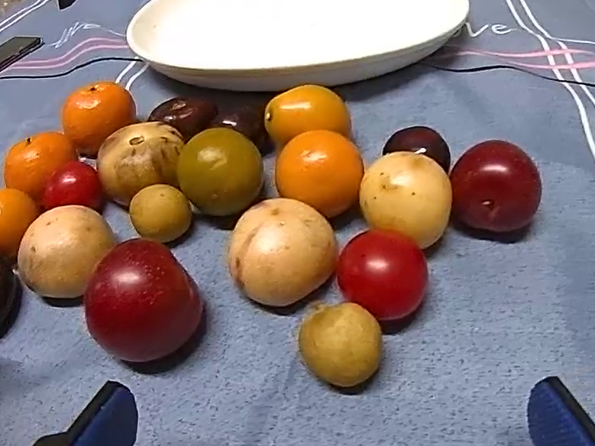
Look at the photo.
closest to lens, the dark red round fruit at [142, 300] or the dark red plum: the dark red round fruit
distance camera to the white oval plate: 35cm
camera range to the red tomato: 15cm
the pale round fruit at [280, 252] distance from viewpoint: 16cm
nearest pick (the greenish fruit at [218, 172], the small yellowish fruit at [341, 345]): the small yellowish fruit
